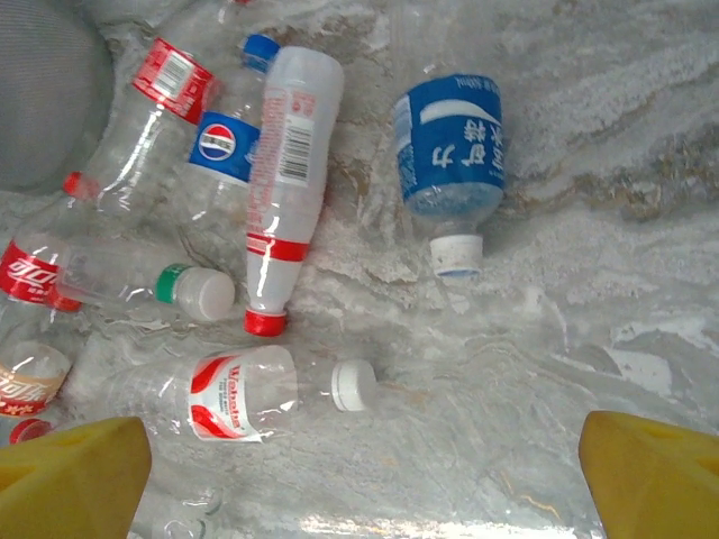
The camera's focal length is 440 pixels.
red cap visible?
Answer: yes
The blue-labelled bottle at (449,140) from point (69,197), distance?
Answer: approximately 37.6 cm
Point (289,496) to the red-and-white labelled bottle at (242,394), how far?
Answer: approximately 10.6 cm
